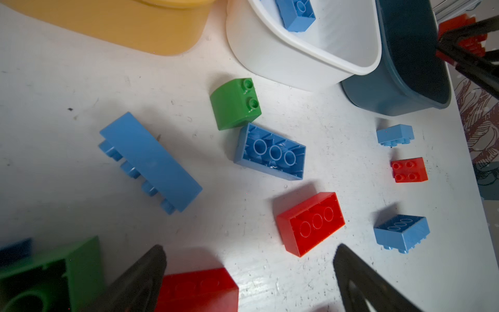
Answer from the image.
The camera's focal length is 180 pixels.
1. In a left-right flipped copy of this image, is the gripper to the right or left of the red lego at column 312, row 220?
right
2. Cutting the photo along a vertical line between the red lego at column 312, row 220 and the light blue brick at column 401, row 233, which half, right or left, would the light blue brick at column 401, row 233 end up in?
right
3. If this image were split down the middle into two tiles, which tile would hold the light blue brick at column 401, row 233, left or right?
right
